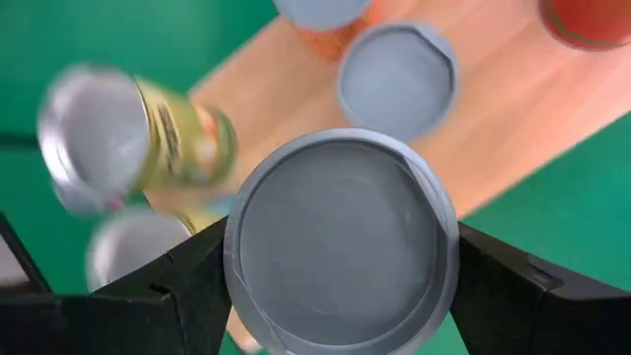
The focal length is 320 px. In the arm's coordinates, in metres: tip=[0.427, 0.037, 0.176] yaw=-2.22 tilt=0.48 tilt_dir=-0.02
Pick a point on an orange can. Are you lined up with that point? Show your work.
Orange can: at (329, 21)
Where the gripper would land: (344, 229)
Error right in the picture ≈ -0.022 m
Error up in the picture ≈ 0.108 m
Picture right, in the arm's axes = (cos(yaw), sin(yaw)) = (cos(-2.22), sin(-2.22)) = (-0.605, -0.797)
Picture up, in the arm's axes = (-sin(yaw), cos(yaw)) = (0.797, -0.605)
Move = error right · picture right + error up · picture up = -0.022 · (-0.605, -0.797) + 0.108 · (0.797, -0.605) = (0.099, -0.048) m
New position = tip + move = (0.427, 0.037) + (0.099, -0.048) = (0.526, -0.011) m
Distance to move = √(0.099² + (-0.048)²) = 0.110 m
Lined up (within 0.02 m)? 0.110 ≥ 0.02, so no
